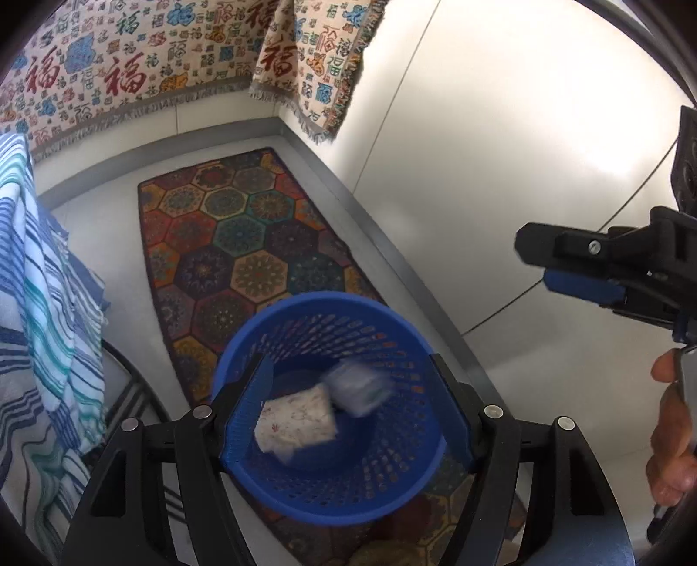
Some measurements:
<question>How far back from the lens is the point at 562,375?</question>
<answer>0.310 m</answer>
<question>Is the distance from the camera to the point at 465,301 smaller than the distance from the camera to the point at 475,145?</question>
<answer>no</answer>
<question>Range to the point at 245,163?</question>
<answer>0.714 m</answer>
<question>What's the distance from my viewpoint to the point at 178,143?</question>
<answer>0.594 m</answer>
